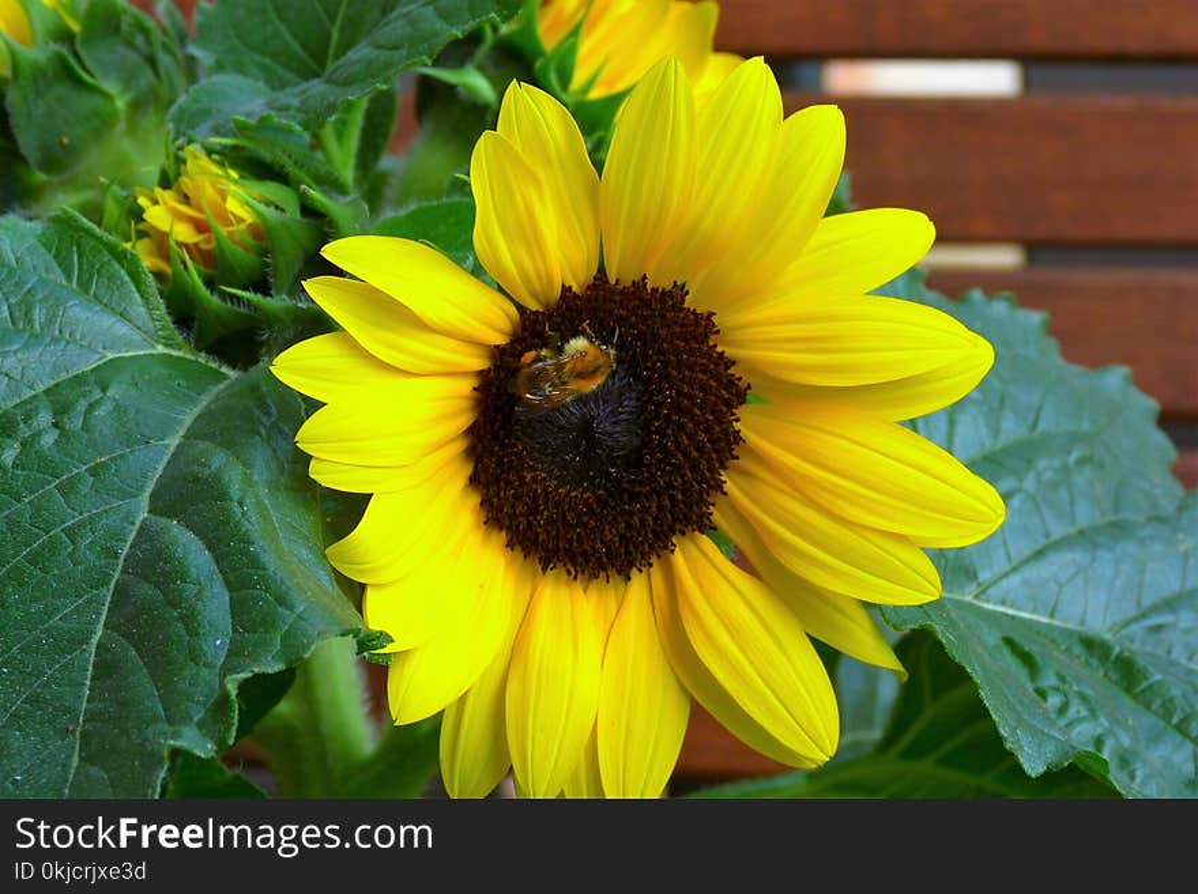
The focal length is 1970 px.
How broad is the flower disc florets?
4.1 centimetres
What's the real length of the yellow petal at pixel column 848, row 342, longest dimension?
4.1 centimetres
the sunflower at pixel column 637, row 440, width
11.9 centimetres
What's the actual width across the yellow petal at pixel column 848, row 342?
1.3 centimetres
